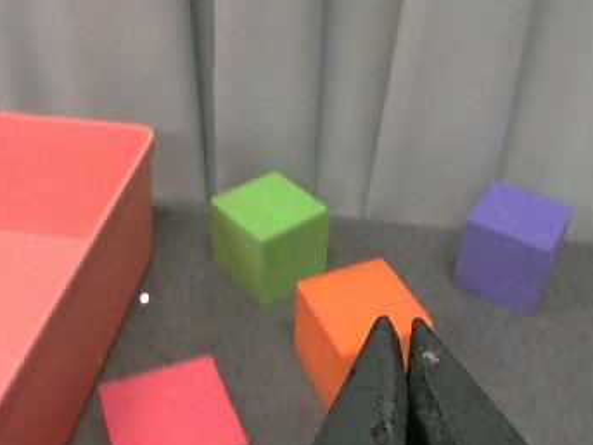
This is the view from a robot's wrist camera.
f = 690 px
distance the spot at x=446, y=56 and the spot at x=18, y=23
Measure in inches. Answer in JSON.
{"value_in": 12.5}
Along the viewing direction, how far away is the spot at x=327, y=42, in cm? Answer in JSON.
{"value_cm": 51.2}
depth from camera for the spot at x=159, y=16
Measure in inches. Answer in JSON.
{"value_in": 19.7}
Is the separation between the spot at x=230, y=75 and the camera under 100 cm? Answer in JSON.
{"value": true}
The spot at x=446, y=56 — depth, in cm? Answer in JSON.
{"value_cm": 47.8}
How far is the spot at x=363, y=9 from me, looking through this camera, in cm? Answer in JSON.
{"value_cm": 49.4}
